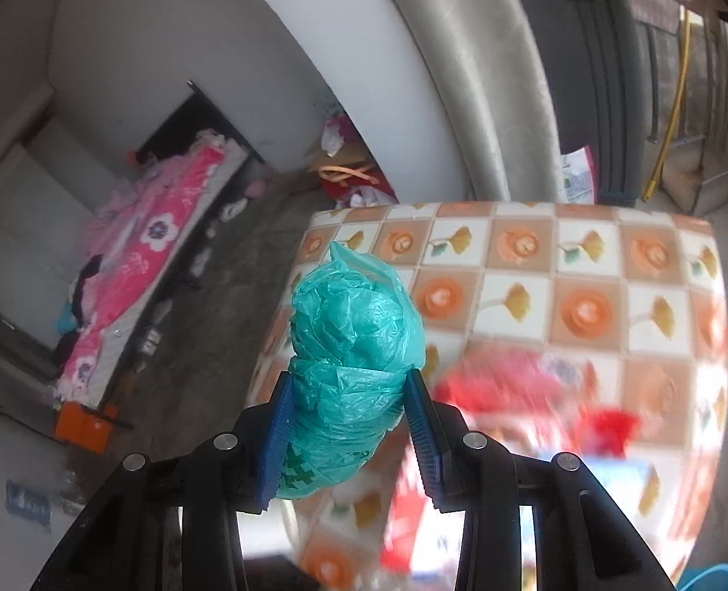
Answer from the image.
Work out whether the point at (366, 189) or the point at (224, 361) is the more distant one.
The point at (224, 361)
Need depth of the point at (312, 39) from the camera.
Roughly 606 mm
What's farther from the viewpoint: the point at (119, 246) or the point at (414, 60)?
The point at (119, 246)
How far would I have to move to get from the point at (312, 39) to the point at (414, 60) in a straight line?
Roughly 265 mm
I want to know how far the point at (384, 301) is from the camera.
Roughly 144 mm
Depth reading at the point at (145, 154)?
Roughly 2199 mm
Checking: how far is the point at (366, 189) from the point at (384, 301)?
Roughly 1001 mm
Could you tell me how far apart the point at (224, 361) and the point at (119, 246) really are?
Roughly 1019 mm
